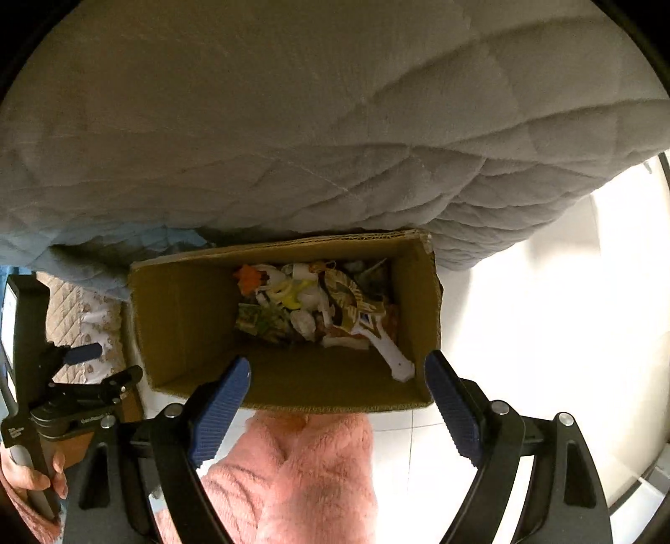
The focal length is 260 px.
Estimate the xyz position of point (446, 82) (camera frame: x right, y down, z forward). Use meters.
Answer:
(0.038, -0.072, 0.061)

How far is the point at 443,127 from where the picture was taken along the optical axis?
90 millimetres

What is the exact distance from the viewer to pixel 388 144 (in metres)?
0.109

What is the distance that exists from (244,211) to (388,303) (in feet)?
1.100

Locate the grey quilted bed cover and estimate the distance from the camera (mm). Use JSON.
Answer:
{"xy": [293, 126], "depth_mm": 92}

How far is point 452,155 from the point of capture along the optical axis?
0.373 feet

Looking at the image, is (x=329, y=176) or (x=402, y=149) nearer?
(x=402, y=149)

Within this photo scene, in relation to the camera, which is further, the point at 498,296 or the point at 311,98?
the point at 498,296

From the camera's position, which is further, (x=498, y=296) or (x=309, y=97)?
(x=498, y=296)

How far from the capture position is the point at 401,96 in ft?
0.241

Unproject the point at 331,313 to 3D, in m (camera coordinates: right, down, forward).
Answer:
(-0.012, 0.045, 0.499)

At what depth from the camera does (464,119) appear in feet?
0.266

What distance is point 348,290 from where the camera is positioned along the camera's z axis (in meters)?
0.486

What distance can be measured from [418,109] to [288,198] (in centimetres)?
11.5

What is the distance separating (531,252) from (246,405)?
0.745 metres

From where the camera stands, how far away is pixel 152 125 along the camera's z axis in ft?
0.220

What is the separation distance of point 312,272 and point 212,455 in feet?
1.529

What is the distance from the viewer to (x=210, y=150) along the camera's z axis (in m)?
0.100
